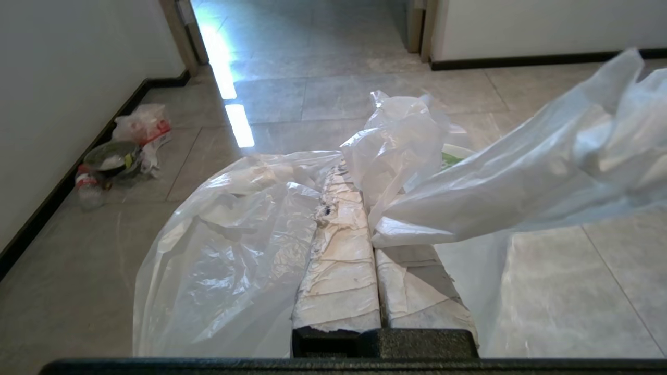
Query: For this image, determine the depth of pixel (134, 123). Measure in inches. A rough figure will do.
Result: about 48in
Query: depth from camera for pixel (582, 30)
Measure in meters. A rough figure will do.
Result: about 1.44m
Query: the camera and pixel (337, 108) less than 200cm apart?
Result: yes
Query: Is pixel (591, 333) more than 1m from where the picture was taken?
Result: no
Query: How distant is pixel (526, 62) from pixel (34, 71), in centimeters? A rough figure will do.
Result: about 189cm
